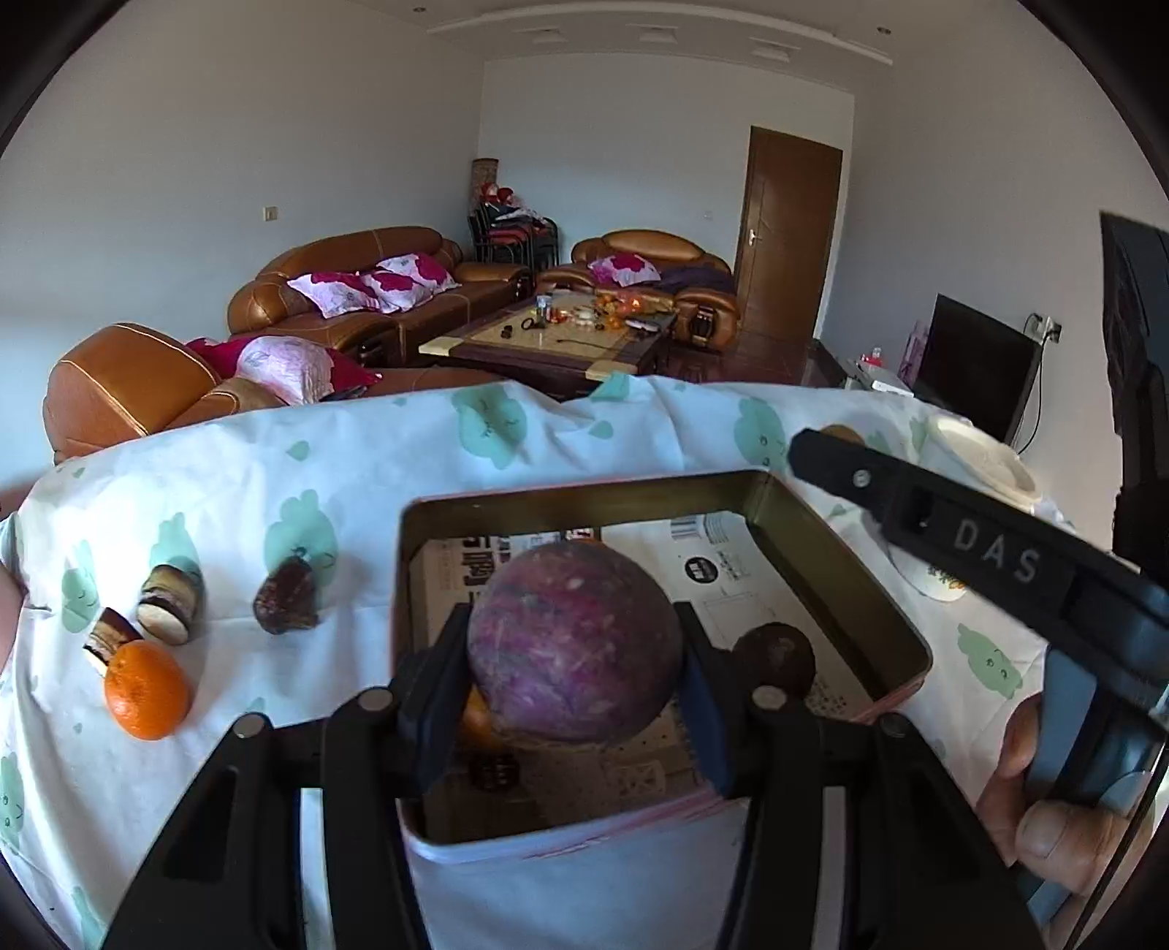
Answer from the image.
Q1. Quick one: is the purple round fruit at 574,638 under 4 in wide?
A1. Yes

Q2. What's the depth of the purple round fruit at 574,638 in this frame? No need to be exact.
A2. 8 cm

